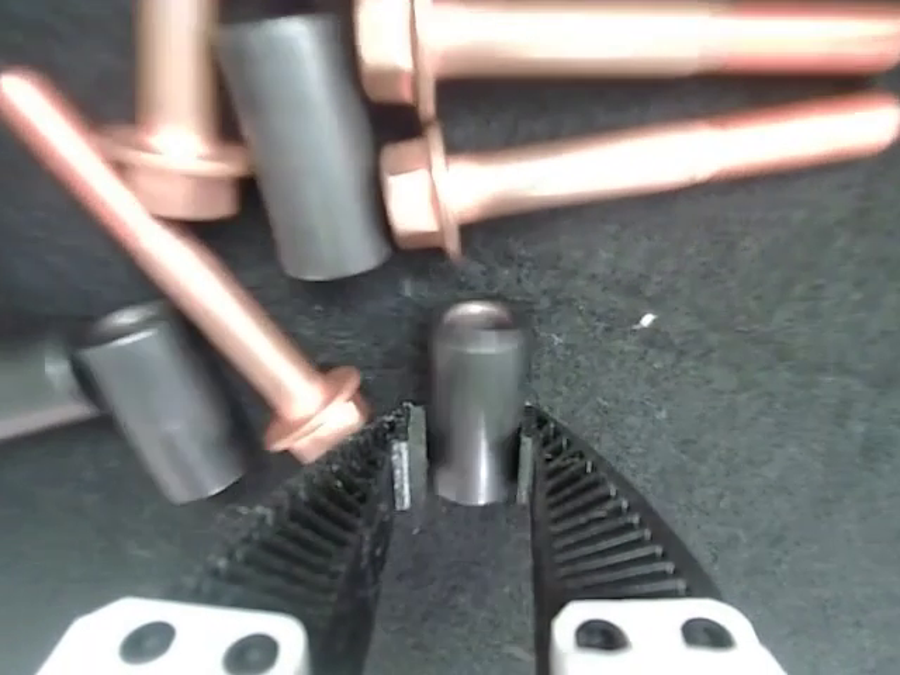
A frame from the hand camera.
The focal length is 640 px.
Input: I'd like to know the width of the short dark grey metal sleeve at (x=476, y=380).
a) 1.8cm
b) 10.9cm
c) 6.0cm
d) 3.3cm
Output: a
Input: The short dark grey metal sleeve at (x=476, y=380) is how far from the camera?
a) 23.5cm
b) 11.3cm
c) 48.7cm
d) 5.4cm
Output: b
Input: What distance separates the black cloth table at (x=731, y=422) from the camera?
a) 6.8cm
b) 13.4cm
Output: b
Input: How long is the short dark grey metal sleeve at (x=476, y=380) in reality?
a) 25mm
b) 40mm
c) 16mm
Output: b
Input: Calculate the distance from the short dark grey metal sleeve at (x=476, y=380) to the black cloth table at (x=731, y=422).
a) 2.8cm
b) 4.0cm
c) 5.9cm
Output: c
